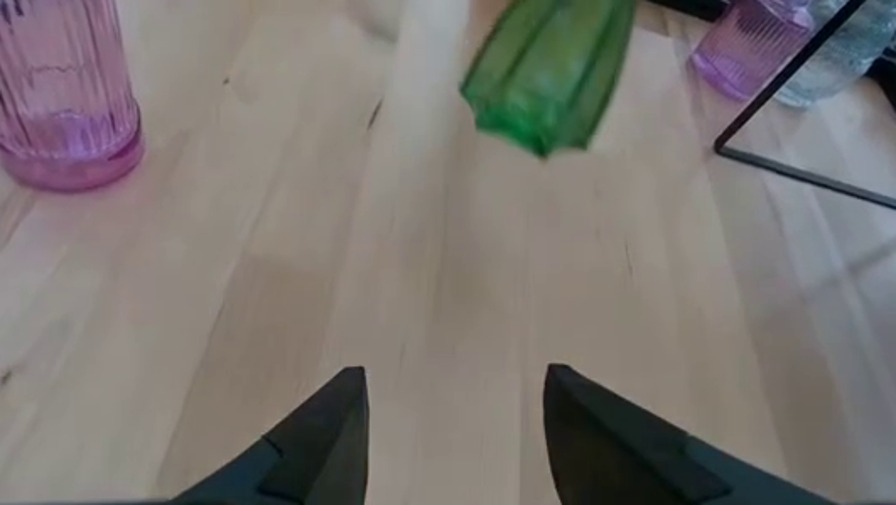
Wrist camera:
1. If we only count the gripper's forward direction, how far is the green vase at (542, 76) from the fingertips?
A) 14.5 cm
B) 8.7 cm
A)
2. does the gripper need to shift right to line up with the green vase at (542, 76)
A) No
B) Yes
B)
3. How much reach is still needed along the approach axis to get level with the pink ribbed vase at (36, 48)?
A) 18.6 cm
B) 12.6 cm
B)
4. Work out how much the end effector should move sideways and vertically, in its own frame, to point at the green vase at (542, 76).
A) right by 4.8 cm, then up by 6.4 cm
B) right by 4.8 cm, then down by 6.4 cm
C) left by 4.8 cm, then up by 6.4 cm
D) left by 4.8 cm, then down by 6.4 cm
A)
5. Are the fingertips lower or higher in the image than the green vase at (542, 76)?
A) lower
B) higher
A)
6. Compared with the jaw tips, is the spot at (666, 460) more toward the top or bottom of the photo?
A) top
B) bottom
B)
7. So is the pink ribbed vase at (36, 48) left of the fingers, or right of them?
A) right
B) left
B)
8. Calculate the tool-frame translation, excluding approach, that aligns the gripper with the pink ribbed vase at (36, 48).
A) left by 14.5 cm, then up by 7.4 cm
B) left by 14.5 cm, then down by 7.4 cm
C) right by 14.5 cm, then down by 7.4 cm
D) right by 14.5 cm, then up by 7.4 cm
A)
